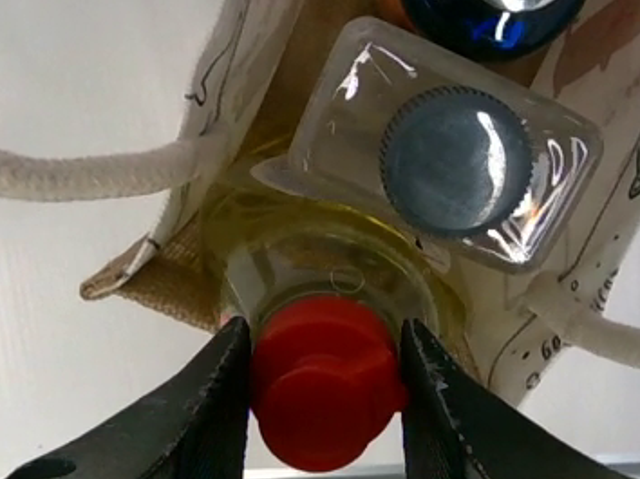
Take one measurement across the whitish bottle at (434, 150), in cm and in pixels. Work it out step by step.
Real size ~ 7.3 cm
Endpoints: (311, 94), (568, 211)
Size in pixels = sqrt((568 - 311)**2 + (211 - 94)**2) = 282 px
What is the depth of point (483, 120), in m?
0.160
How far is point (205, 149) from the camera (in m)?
0.189
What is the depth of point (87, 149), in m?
0.339
